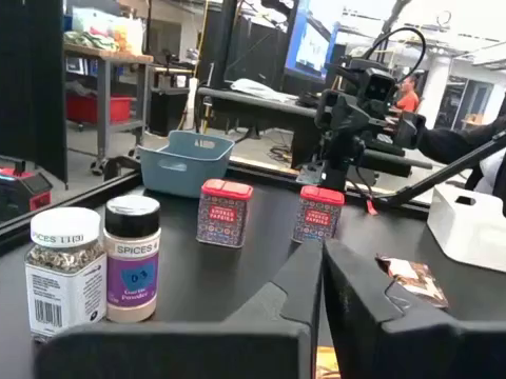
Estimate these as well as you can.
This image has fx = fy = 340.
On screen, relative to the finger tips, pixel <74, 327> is lower.
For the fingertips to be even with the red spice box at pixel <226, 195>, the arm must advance 0.32 meters.
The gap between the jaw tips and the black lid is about 0.22 meters.
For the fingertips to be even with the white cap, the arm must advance 0.13 meters.
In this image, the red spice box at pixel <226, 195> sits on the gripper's left.
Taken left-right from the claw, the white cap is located 0.18 meters left.
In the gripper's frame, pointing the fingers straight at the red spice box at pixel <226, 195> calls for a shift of 0.10 meters left and 0.10 meters down.
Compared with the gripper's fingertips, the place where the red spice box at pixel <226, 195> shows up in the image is higher.
